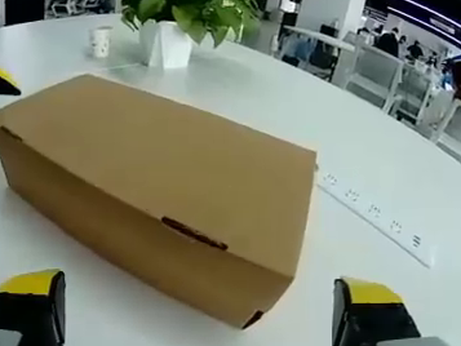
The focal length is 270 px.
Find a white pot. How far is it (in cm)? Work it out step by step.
Location: (168, 47)
Opposite edges: (142, 45), (193, 45)
Size in the image = 193 - 142 = 51 px
Physical size ~ 12.8 cm
Depth = focal length * physical size / size in the image = 270 * 12.8 / 51 = 67.8 cm
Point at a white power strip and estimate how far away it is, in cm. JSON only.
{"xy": [375, 212], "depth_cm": 32.4}
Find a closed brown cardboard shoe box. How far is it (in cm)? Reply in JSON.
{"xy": [155, 186], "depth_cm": 17.2}
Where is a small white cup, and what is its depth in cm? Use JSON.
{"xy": [100, 44], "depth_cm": 67.6}
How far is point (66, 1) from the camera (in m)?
4.561
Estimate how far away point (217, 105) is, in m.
0.529
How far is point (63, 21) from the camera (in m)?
1.232
